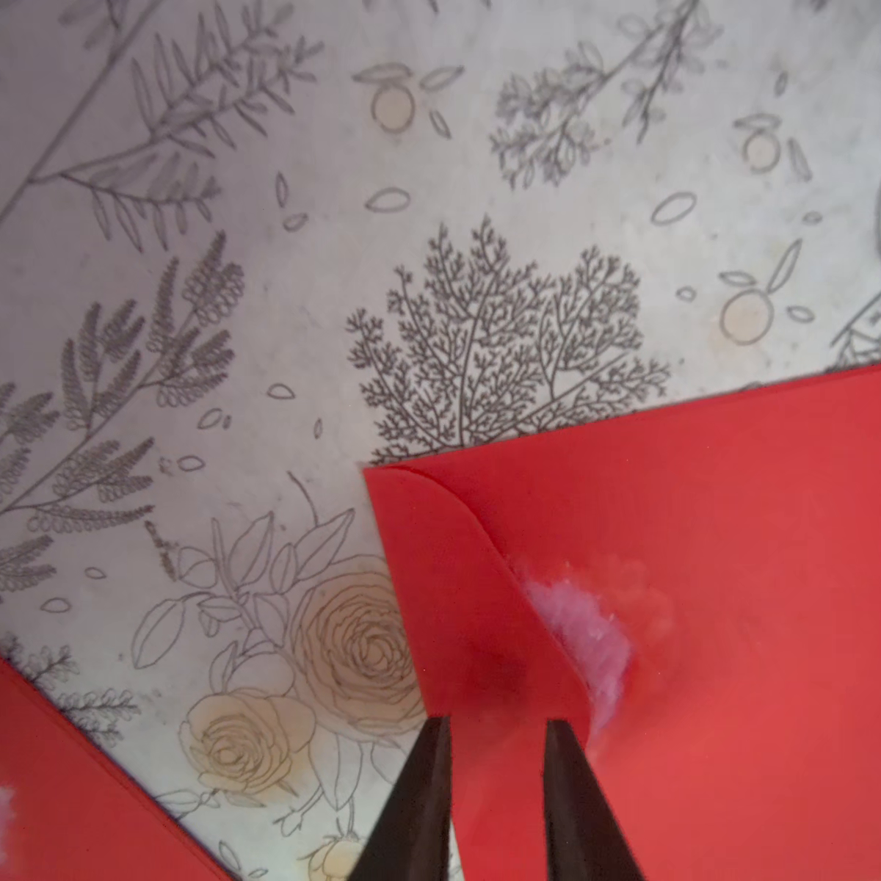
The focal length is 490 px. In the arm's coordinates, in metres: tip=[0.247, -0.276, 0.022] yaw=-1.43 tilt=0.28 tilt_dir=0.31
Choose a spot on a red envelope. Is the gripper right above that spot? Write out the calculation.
Red envelope: pixel (739, 521)
Where the gripper would land: (512, 694)
Offset right in the image ≈ 0.045 m
Offset up in the image ≈ 0.038 m
Image right, in the arm's axes = (cos(yaw), sin(yaw)) = (cos(-1.43), sin(-1.43)) = (0.140, -0.990)
Image up, in the arm's axes = (-sin(yaw), cos(yaw)) = (0.990, 0.140)
Move = offset right · image right + offset up · image up = 0.045 · (0.140, -0.990) + 0.038 · (0.990, 0.140) = (0.044, -0.039) m
Goal = tip + move = (0.247, -0.276) + (0.044, -0.039) = (0.291, -0.315) m
Length of the move = √(0.044² + (-0.039)²) = 0.059 m
Lined up (within 0.02 m)? 0.059 ≥ 0.02, so no
